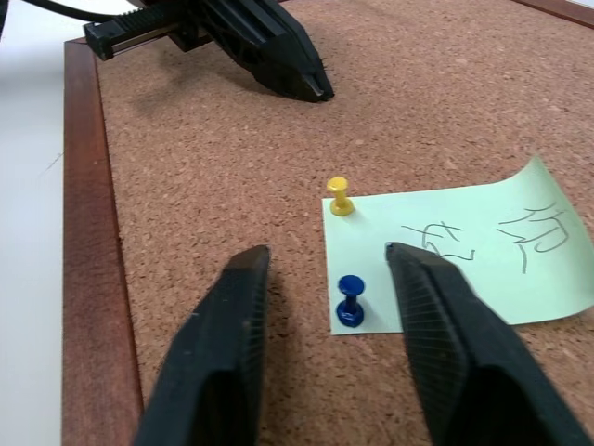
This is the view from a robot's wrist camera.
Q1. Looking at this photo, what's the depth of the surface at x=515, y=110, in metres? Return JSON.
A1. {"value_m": 0.153}

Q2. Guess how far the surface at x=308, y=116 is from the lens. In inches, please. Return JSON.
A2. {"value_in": 6.4}

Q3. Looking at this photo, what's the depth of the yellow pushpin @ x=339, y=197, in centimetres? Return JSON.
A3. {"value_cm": 11.7}

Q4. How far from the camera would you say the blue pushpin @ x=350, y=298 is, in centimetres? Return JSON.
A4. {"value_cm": 9.3}

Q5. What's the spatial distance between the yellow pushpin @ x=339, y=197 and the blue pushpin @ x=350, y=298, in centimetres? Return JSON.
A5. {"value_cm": 3.7}

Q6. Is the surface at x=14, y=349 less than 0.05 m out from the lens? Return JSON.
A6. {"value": false}

